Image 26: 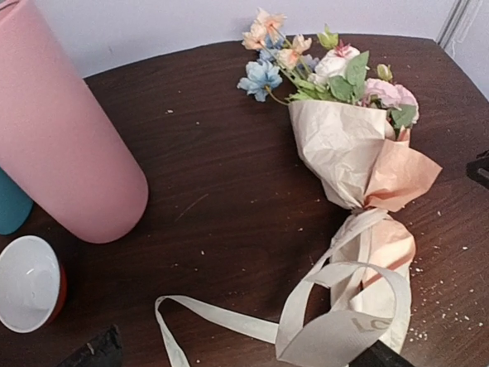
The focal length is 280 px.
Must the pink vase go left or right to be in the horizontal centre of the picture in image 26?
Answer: Right
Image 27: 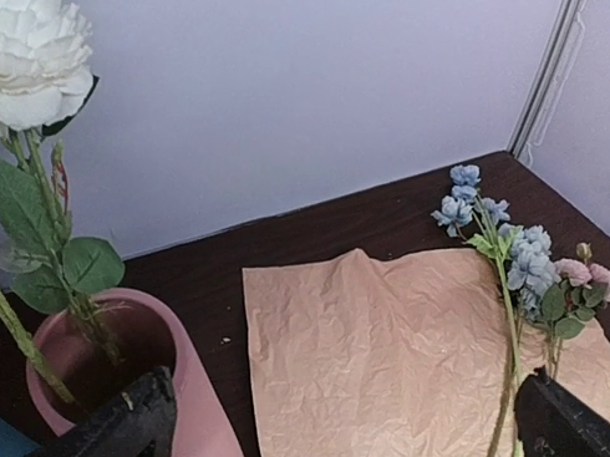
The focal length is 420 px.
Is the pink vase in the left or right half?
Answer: Left
